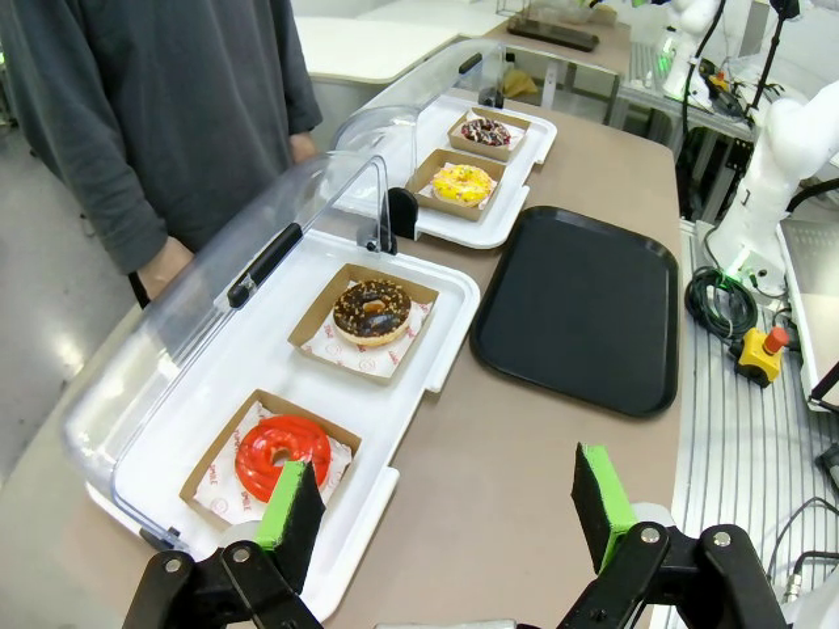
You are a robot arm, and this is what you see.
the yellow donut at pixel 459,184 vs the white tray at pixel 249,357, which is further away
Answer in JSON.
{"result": "yellow donut"}
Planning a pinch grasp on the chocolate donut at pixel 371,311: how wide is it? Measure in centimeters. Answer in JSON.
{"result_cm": 8.9}
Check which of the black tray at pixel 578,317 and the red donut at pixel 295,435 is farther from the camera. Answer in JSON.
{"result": "black tray"}
